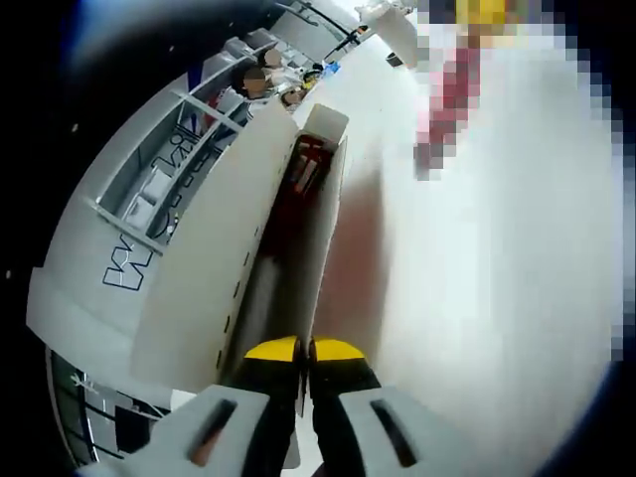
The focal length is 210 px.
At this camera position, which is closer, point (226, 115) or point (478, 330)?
point (478, 330)

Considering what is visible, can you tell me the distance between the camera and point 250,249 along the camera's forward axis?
0.132m

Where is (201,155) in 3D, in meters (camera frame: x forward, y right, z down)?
(2.236, -1.380, -1.086)

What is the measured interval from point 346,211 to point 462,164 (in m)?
0.136

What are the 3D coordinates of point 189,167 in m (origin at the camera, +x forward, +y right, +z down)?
(2.131, -1.471, -0.899)

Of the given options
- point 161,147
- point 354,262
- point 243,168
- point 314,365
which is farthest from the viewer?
point 161,147

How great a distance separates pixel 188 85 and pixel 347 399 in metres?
3.882

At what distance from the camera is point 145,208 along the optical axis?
1.399 meters

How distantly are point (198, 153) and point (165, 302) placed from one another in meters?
2.647

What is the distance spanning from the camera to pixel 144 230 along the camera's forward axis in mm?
1333

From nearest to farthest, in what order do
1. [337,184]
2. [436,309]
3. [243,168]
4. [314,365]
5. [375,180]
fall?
[314,365] < [436,309] < [243,168] < [337,184] < [375,180]

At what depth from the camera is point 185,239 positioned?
9.2 cm

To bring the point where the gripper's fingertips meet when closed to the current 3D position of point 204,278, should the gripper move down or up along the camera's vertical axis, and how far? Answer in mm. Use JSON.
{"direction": "up", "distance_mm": 31}

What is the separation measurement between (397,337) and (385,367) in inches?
0.86

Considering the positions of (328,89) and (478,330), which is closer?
(478,330)

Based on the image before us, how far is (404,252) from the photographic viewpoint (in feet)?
0.486

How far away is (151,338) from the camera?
0.219 feet

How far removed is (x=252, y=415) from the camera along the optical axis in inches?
1.71

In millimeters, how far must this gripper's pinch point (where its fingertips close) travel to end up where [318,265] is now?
37

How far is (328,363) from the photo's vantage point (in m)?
0.077

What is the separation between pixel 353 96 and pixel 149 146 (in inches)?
90.04

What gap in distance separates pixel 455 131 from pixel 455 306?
0.543ft

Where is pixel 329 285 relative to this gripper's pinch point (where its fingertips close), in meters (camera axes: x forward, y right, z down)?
(0.072, 0.020, -0.009)

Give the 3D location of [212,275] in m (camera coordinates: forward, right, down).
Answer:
(0.103, -0.052, 0.018)

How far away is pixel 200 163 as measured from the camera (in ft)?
7.515

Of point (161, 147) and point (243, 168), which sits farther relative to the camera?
point (161, 147)

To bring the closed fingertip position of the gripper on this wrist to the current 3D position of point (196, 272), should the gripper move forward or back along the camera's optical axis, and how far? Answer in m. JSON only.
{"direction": "back", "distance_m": 0.030}
